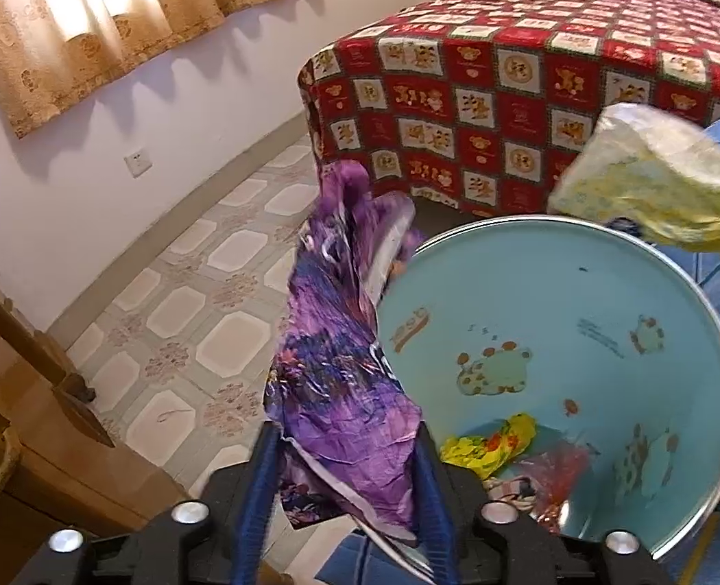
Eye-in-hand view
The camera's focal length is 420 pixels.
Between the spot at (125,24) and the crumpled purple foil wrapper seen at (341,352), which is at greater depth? the spot at (125,24)
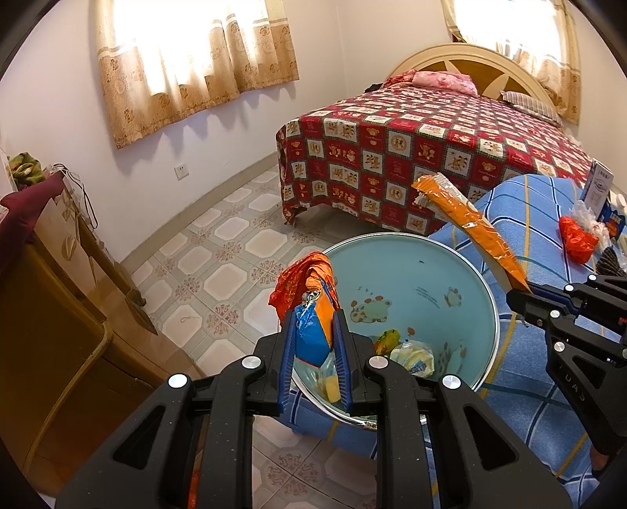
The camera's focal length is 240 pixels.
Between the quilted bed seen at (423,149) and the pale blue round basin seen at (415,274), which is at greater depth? the quilted bed
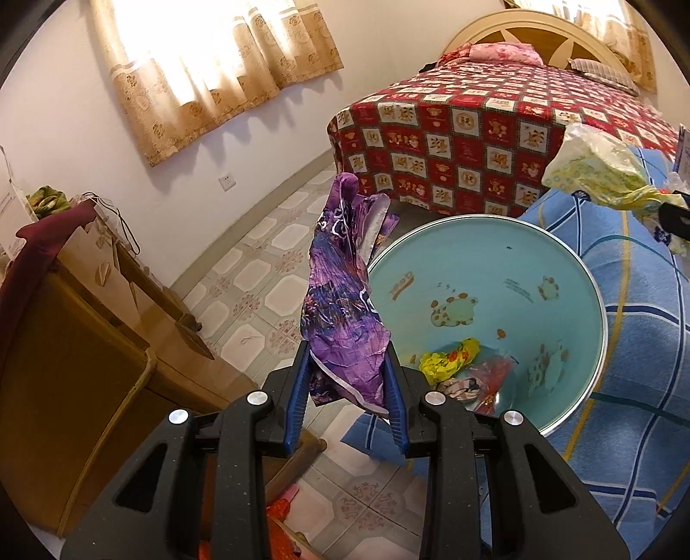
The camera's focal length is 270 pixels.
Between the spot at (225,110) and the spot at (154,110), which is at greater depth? the spot at (225,110)
